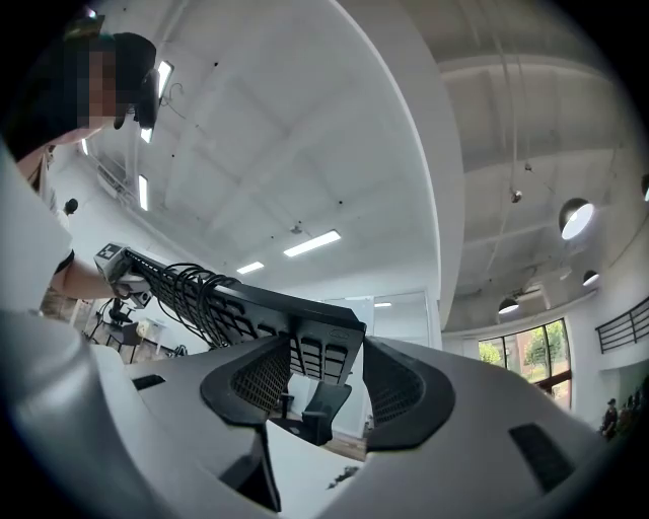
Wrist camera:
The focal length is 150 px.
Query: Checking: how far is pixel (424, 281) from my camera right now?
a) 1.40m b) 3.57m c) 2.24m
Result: c
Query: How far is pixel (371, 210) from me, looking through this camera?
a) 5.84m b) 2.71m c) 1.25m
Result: b
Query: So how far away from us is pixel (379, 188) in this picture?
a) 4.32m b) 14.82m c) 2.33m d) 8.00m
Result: c
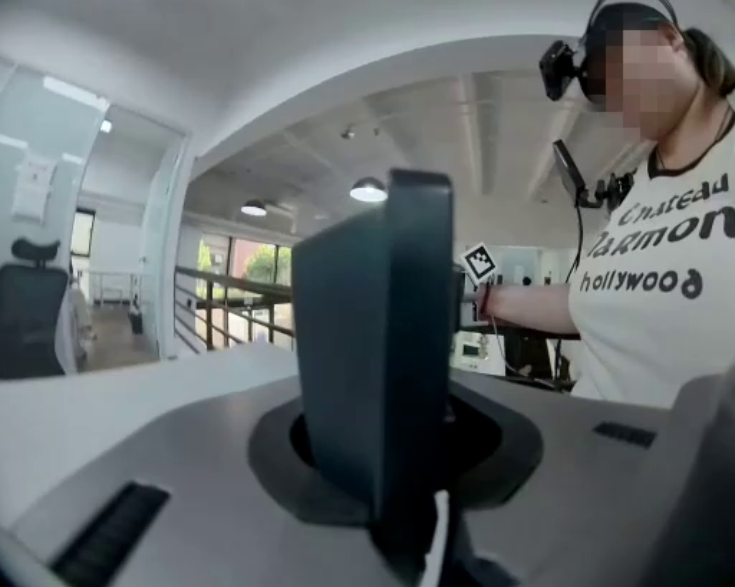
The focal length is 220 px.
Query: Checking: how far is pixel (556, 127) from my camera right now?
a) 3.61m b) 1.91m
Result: b
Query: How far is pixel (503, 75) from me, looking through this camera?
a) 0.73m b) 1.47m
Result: b
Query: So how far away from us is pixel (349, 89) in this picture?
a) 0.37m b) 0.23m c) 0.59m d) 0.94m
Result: d
